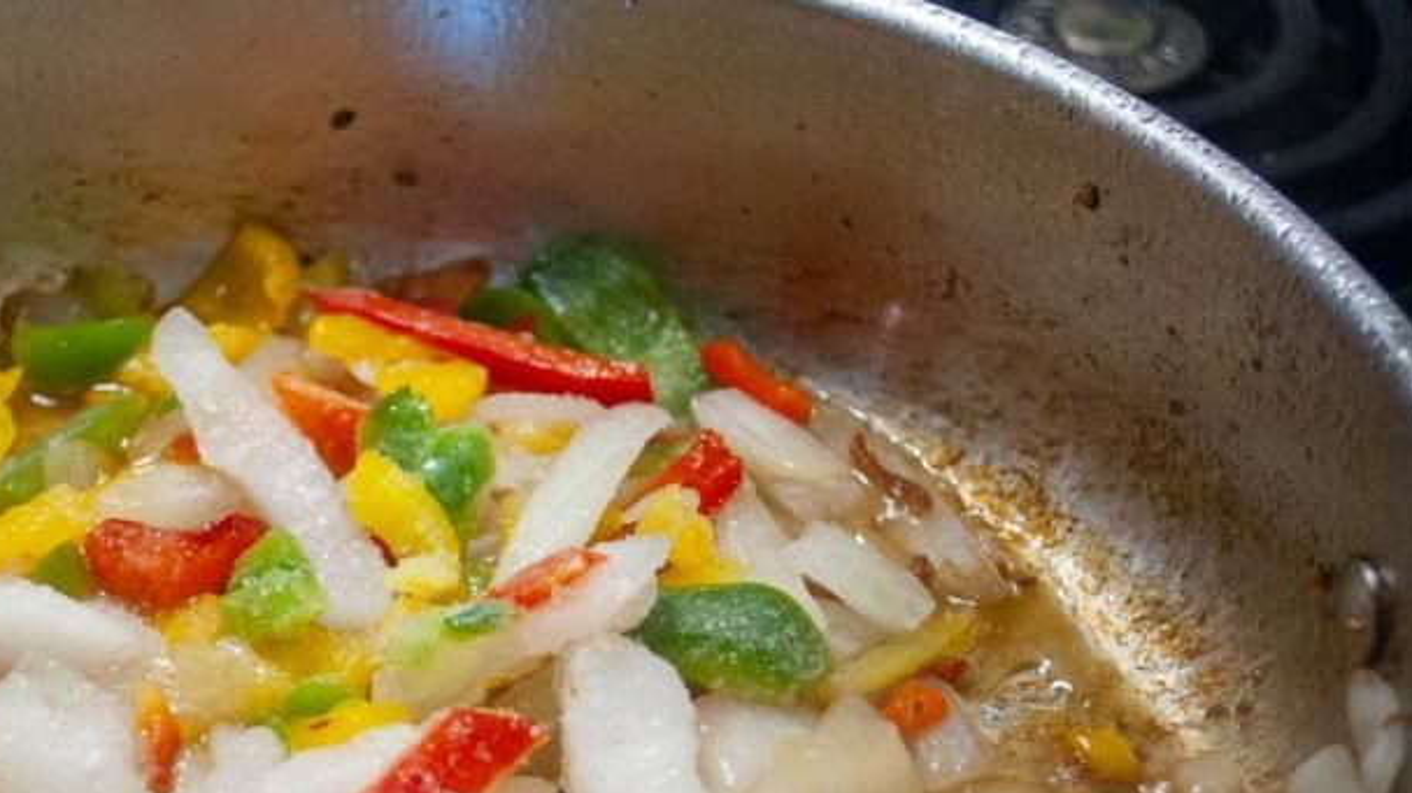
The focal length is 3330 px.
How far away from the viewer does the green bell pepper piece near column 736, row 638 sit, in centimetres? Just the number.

38.7

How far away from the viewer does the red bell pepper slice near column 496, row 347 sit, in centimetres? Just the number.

43.1

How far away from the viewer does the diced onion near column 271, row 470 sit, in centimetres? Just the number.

40.9

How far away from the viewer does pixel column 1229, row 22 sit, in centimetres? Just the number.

47.8

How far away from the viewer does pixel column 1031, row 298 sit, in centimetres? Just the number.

43.0

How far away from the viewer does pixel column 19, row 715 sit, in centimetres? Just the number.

38.0

